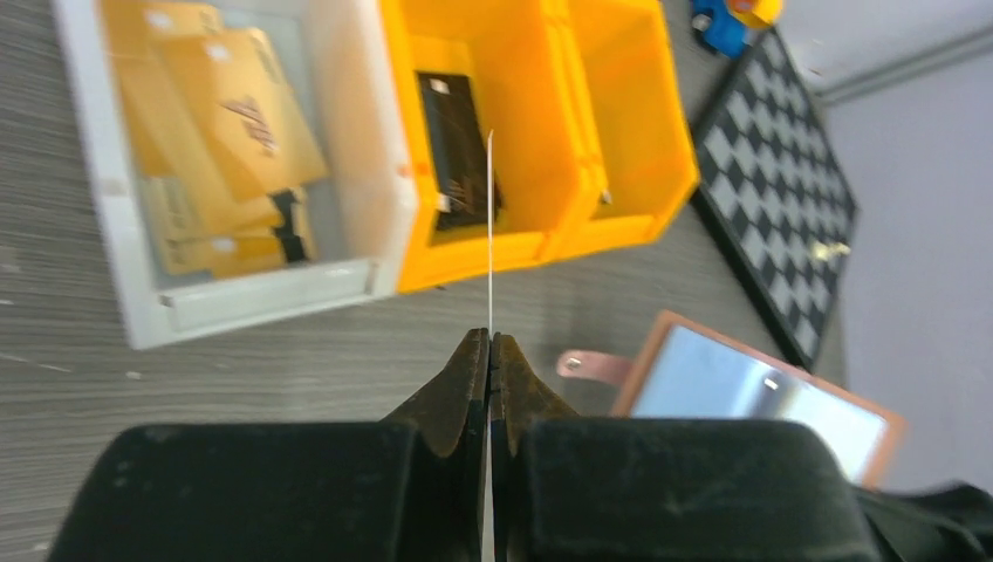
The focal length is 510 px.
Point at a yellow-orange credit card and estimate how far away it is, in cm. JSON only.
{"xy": [221, 64], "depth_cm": 25.6}
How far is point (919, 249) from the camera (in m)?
0.67
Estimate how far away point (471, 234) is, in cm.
33.5
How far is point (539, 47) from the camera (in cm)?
31.0
